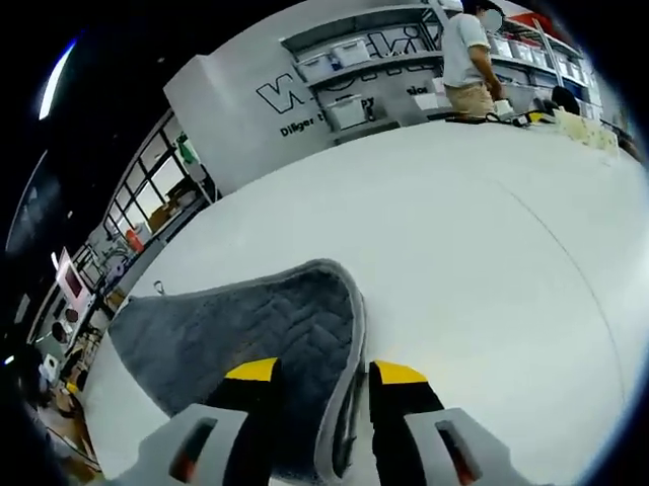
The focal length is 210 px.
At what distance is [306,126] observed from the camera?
201.1cm

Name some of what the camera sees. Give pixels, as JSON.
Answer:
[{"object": "towel", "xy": [254, 324]}]

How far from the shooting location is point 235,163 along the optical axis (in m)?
2.285

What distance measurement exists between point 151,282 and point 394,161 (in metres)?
0.779

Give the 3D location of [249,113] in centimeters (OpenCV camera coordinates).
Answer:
(-87.8, -168.3, 191.6)

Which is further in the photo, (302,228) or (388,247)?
(302,228)

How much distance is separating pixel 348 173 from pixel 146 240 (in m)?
2.760

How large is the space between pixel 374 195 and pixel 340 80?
2219 millimetres

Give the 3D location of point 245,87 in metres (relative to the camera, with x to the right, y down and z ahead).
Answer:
(-0.911, -1.958, 1.696)

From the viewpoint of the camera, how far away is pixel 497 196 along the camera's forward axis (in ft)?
0.612

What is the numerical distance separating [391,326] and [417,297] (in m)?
0.031

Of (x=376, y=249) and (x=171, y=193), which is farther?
(x=171, y=193)

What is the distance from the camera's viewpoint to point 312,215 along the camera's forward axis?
33.5 cm

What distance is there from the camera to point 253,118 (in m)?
1.957

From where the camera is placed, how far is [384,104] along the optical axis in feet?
5.649

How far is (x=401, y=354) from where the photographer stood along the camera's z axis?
122mm

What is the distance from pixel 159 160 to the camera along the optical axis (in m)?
2.796

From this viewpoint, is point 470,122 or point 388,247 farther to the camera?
point 470,122
